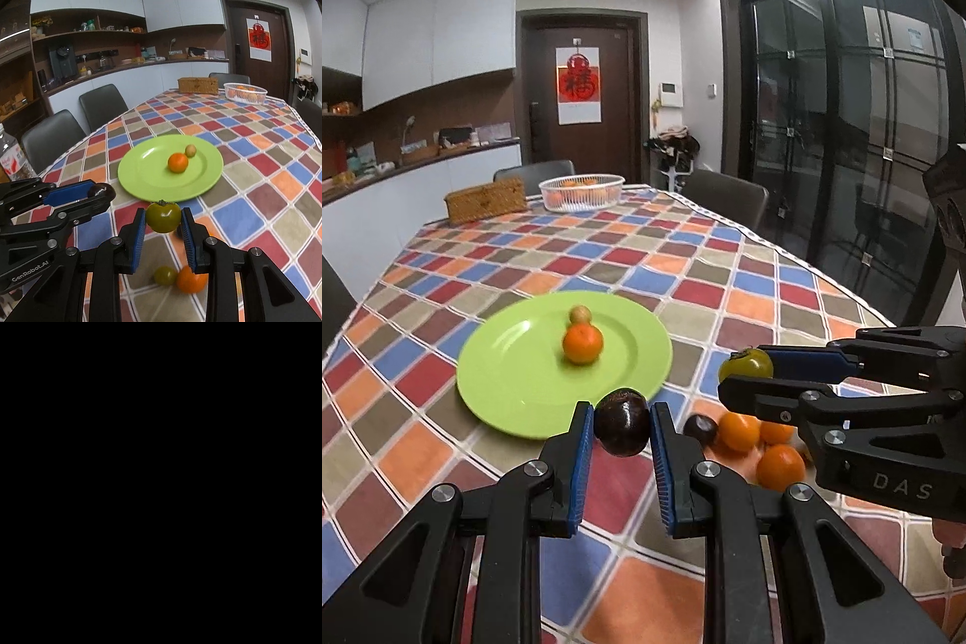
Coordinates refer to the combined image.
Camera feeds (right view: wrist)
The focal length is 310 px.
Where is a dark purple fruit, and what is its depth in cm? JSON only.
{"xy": [622, 422], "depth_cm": 11.5}
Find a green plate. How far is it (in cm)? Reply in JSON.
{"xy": [504, 373], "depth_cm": 29.6}
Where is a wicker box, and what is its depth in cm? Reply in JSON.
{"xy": [487, 200], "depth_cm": 81.3}
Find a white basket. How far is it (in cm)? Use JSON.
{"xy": [582, 192], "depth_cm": 76.6}
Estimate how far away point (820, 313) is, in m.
0.388
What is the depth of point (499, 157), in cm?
157.4
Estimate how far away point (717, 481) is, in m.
0.073
